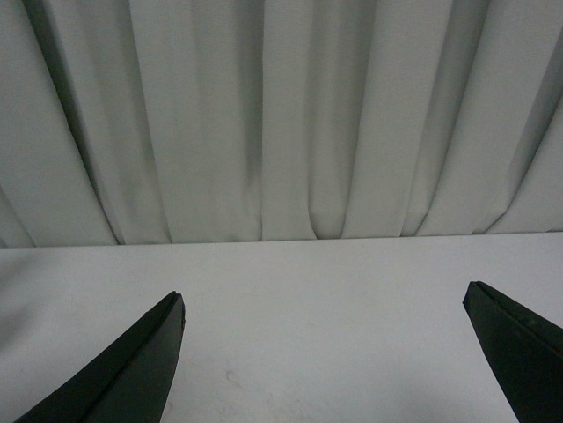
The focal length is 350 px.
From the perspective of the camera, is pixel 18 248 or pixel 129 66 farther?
pixel 18 248

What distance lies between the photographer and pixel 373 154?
0.46 meters

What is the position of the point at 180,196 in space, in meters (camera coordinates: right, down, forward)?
(-0.146, -0.027, 0.505)

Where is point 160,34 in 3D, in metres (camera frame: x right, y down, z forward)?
(-0.131, -0.195, 0.375)

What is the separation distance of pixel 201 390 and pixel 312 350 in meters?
0.13

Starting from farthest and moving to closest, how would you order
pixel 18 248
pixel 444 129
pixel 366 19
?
1. pixel 18 248
2. pixel 444 129
3. pixel 366 19

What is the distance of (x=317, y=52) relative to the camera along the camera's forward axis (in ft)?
1.32

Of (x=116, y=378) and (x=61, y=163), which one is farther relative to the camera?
(x=61, y=163)

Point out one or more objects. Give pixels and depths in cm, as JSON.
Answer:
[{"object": "curtain", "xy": [281, 115], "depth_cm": 42.5}]

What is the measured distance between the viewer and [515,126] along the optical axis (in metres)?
0.44

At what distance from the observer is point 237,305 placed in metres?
0.46

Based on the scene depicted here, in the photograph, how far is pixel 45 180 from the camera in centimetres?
48.6

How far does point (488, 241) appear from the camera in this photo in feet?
1.88

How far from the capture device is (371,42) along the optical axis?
1.251 ft

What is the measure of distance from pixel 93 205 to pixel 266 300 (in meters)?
0.30

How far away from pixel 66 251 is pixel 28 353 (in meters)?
0.20

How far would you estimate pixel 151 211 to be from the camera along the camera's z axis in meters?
0.54

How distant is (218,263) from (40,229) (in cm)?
28.7
